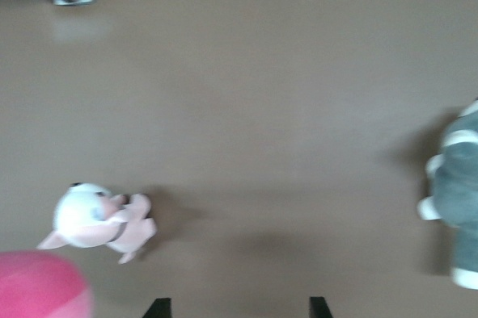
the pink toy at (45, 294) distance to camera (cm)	28.6
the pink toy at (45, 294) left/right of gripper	left
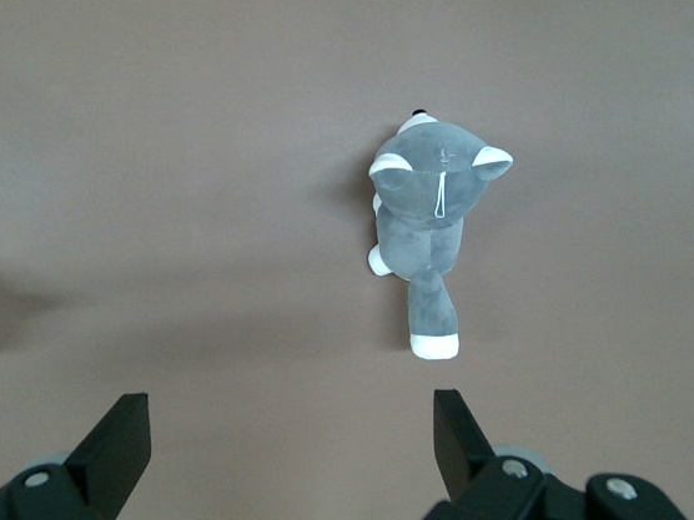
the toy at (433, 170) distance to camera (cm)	46.5
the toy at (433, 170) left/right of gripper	right
